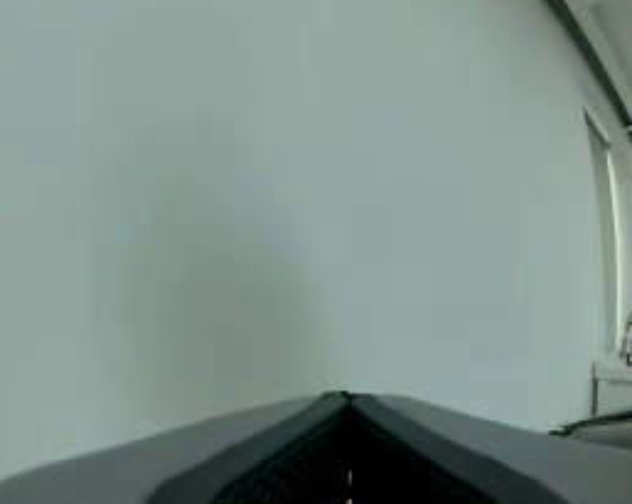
I'm trying to tell which is farther from the camera, the point at (586, 55) or the point at (136, 416).
Answer:
Of the point at (586, 55) and the point at (136, 416), the more remote from the camera is the point at (586, 55).
What is the depth value of the point at (207, 212)?
Answer:
By my estimate, the point at (207, 212) is 45.5 cm from the camera.
Estimate the camera's range to the point at (399, 97).
Answer:
The photo places the point at (399, 97) at a depth of 69.2 cm.
Distance from the point at (207, 212) to the point at (510, 45)?
Answer:
The direct distance between the point at (510, 45) and the point at (207, 212) works out to 127.9 cm.
The point at (510, 45) and the point at (254, 333): which is further from the camera?
Answer:
Of the point at (510, 45) and the point at (254, 333), the one with the larger depth is the point at (510, 45).
